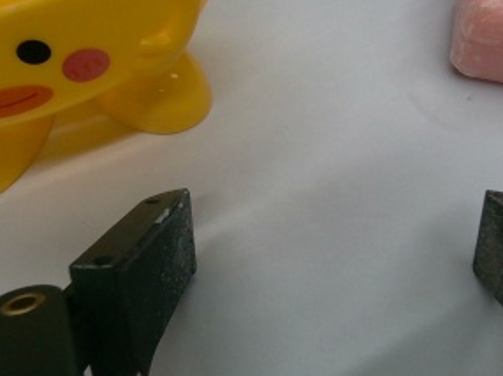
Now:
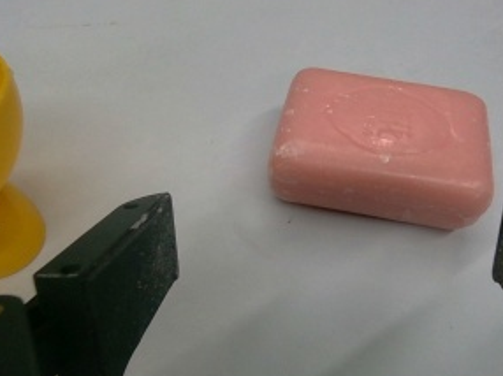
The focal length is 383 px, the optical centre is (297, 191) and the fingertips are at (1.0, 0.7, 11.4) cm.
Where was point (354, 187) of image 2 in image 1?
out of view
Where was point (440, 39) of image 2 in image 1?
out of view
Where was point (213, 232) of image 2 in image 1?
[389, 104]
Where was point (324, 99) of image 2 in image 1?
out of view
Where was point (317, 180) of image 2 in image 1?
out of view
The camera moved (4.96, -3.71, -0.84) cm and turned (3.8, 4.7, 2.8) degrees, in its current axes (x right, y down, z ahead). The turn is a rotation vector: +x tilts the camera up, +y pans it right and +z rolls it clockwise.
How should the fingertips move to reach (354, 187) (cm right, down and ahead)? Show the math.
Same point in image 1: out of view, so can't triangulate
Depth by eye ≈ 12.7 cm
Right of the camera = (x − centre x) × depth / focal length = (354 − 297) × 12.7 / 383 = 1.9 cm
Down from the camera = (y − centre y) × depth / focal length = (187 − 191) × 12.7 / 383 = -0.1 cm
From the fingertips = (right, down, depth) − fingertips = (1.9, -0.1, 12.7) − (1.0, 0.7, 11.4) = (0.9, -0.8, 1.3) cm
Is that point where the fingertips would close? no
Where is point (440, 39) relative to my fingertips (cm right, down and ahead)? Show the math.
Same point in image 1: out of view, so can't triangulate
Depth by eye ≈ 20.9 cm
Right of the camera = (x − centre x) × depth / focal length = (440 − 297) × 20.9 / 383 = 7.8 cm
Down from the camera = (y − centre y) × depth / focal length = (39 − 191) × 20.9 / 383 = -8.3 cm
From the fingertips = (right, down, depth) − fingertips = (7.8, -8.3, 20.9) − (1.0, 0.7, 11.4) = (6.8, -9.0, 9.5) cm
Is that point where the fingertips would close? no
